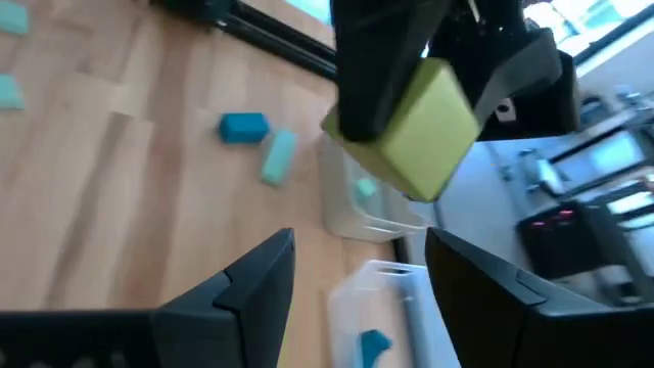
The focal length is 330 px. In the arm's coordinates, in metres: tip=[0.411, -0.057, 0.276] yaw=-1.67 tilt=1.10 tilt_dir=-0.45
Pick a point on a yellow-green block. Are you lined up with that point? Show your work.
Yellow-green block: at (421, 128)
Where the gripper would land if lowered vertically: (171, 358)
Offset right in the image: about -0.001 m
Offset up in the image: about 0.025 m
Image right, in the arm's axes = (cos(yaw), sin(yaw)) = (cos(-1.67), sin(-1.67)) = (-0.099, -0.995)
Image up, in the arm's axes = (-sin(yaw), cos(yaw)) = (0.995, -0.099)
Move = offset right * image right + offset up * image up = -0.001 * (-0.099, -0.995) + 0.025 * (0.995, -0.099) = (0.025, -0.001) m
New position = tip + move = (0.411, -0.057) + (0.025, -0.001) = (0.436, -0.058) m
Length of the move = sqrt(0.025^2 + (-0.001)^2) = 0.025 m
Lined up (within 0.02 m)? 0.025 >= 0.02, so no
